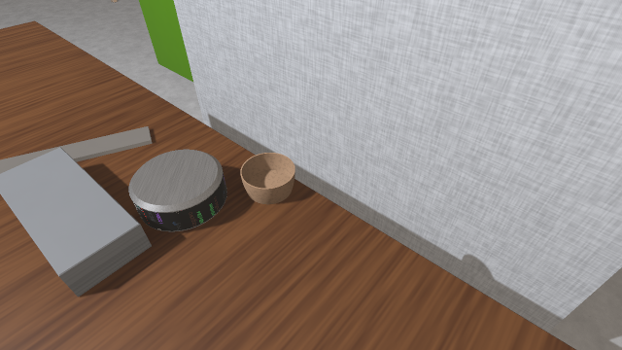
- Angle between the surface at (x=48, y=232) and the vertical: 90°
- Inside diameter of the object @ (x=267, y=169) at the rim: 5cm
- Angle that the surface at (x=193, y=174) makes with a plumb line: 90°
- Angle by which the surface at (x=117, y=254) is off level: 90°
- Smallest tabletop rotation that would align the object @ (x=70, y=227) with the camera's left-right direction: 40°
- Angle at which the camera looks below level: 43°
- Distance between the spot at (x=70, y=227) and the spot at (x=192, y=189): 10cm
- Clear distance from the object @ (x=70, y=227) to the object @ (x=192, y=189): 1cm
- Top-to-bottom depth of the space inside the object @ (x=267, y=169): 2cm
